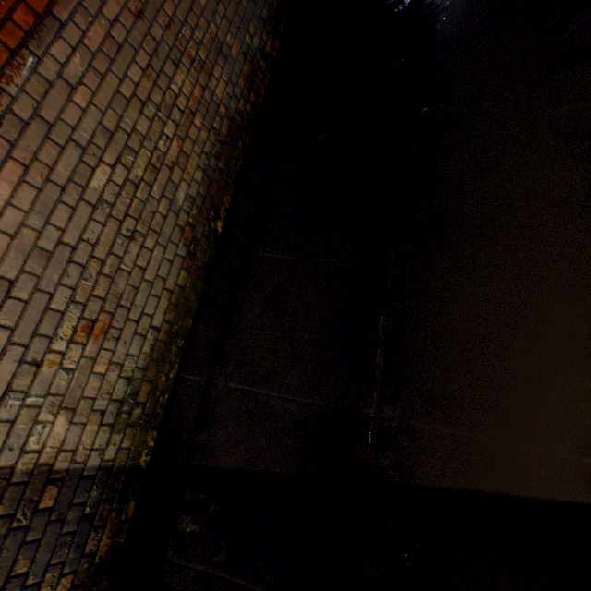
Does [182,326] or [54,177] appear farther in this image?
[182,326]

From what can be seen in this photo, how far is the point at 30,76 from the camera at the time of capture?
1.68 meters

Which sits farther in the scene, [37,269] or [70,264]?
[70,264]

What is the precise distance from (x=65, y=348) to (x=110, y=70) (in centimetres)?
190

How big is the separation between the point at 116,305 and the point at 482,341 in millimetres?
2541

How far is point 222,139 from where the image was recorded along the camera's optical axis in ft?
9.55

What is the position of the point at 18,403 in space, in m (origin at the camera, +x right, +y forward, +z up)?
(-1.53, 1.63, -0.59)

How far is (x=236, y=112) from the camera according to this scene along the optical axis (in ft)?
10.1

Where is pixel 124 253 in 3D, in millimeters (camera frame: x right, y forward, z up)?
(-1225, 2113, 300)

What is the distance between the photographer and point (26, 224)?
5.46 ft

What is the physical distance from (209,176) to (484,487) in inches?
123

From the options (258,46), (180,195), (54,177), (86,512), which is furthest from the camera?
(258,46)

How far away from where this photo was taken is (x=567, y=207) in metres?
2.05

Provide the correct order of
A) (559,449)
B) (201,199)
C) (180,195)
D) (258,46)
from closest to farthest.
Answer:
(559,449) → (180,195) → (201,199) → (258,46)

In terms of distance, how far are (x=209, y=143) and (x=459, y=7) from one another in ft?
10.7

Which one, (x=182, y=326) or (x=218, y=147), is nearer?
(x=182, y=326)

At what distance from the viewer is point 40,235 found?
5.63 ft

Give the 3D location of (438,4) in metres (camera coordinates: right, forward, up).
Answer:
(1.71, 3.53, 3.48)

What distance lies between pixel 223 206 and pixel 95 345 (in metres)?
1.67

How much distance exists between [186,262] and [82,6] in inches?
69.2

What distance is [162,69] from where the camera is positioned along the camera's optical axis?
2379 mm

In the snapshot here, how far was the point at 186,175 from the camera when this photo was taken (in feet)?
8.41

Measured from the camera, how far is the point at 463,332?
82.7 inches
